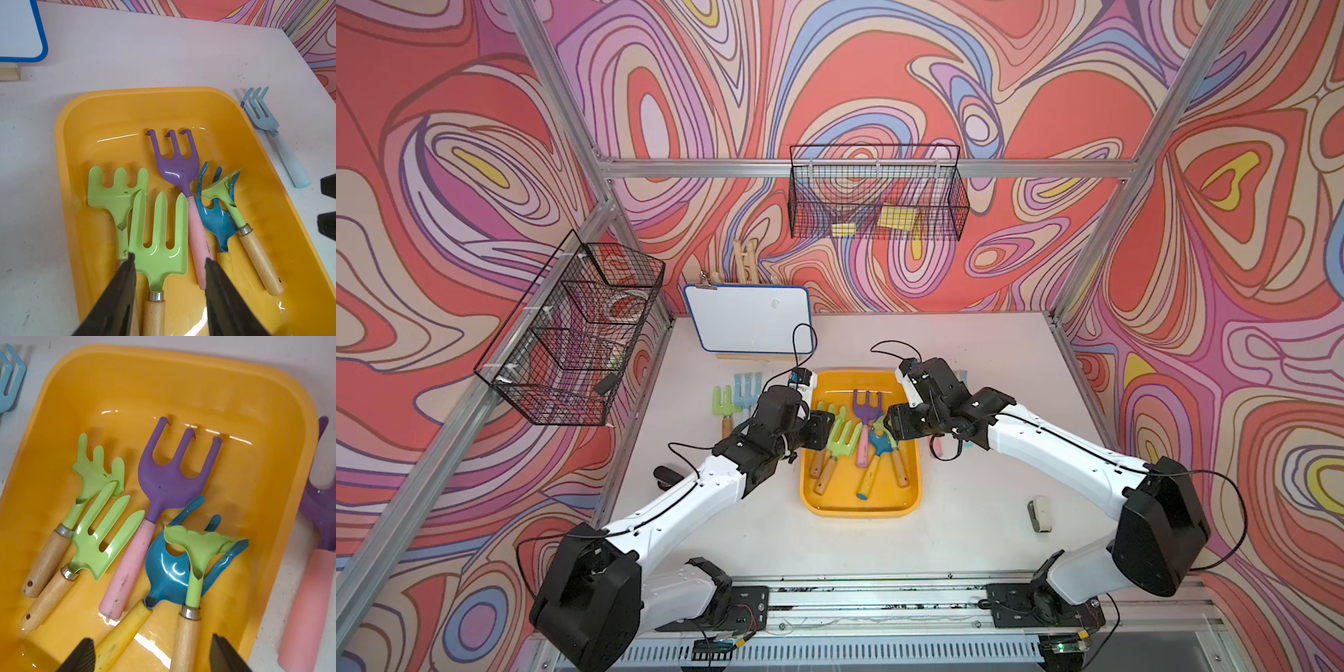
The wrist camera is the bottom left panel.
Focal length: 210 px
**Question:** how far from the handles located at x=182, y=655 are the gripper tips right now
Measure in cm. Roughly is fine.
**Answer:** about 13 centimeters

